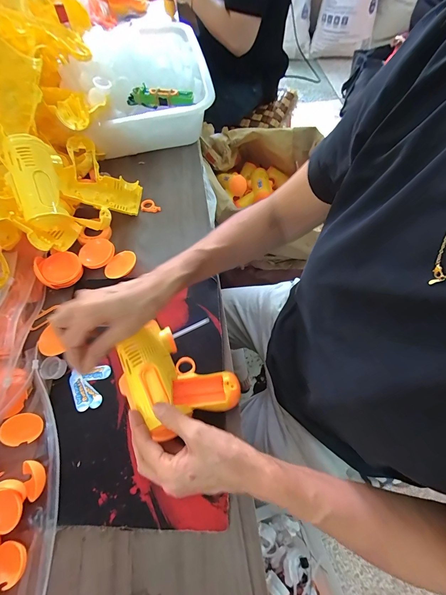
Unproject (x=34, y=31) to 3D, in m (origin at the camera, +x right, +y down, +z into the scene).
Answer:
(-0.329, -0.465, 0.478)

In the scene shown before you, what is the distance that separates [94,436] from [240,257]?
295mm

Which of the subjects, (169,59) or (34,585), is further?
(169,59)

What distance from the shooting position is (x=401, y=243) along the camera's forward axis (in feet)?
0.626

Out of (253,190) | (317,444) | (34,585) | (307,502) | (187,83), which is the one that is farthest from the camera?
(253,190)

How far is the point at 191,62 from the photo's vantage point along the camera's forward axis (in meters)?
0.575

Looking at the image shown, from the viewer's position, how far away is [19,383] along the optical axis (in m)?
0.351

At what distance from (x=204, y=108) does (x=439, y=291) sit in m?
0.513

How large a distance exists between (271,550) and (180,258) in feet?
1.628

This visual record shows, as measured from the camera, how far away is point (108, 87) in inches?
19.85

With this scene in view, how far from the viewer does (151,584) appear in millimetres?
276

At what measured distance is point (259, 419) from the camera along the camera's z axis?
50.7 cm

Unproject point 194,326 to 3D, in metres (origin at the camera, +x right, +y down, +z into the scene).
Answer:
(-0.039, 0.040, 0.372)

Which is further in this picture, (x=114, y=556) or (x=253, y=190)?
(x=253, y=190)

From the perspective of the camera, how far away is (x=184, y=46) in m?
0.607

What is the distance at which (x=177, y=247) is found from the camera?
0.488 metres

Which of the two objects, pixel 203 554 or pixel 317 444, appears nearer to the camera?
pixel 203 554

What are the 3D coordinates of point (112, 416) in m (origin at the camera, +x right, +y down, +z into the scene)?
(-0.142, 0.153, 0.350)

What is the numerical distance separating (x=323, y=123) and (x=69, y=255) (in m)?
1.889

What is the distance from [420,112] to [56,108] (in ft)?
1.707

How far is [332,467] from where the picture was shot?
0.415m

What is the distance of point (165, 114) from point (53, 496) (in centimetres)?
58.8

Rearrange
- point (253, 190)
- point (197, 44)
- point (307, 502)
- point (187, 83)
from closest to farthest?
point (307, 502) < point (187, 83) < point (197, 44) < point (253, 190)
